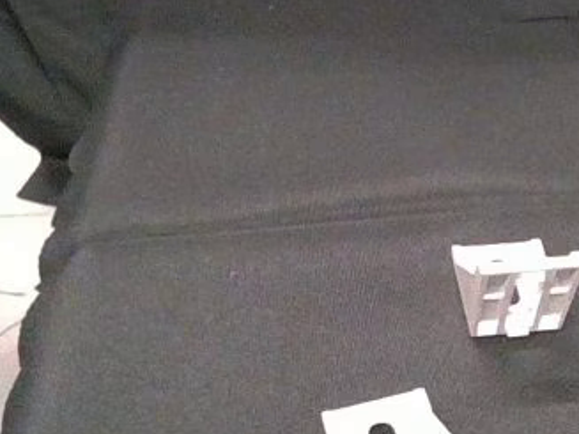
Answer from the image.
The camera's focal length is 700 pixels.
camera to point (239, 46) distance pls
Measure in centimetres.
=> 37 centimetres
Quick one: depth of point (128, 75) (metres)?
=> 0.37 metres
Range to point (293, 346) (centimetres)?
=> 25 centimetres
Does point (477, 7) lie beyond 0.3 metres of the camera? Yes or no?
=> yes
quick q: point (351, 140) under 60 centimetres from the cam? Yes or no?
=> yes
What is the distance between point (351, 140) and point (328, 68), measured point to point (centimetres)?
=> 6 centimetres
